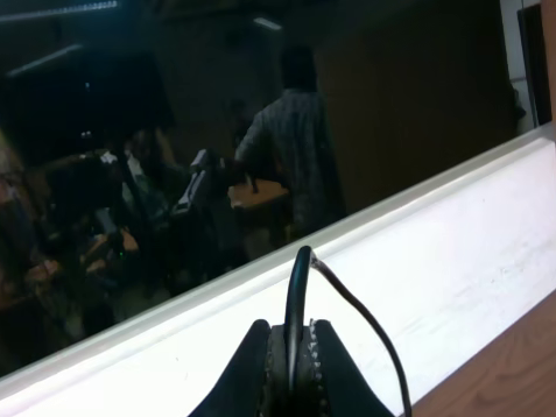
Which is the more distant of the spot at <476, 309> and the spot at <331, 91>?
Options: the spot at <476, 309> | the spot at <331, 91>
the spot at <476, 309>
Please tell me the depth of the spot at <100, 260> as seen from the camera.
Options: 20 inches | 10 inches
20 inches
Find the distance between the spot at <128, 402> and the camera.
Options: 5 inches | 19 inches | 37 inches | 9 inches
19 inches
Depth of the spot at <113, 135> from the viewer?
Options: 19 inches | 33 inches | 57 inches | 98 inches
19 inches
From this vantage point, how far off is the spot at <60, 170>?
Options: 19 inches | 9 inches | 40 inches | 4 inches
19 inches
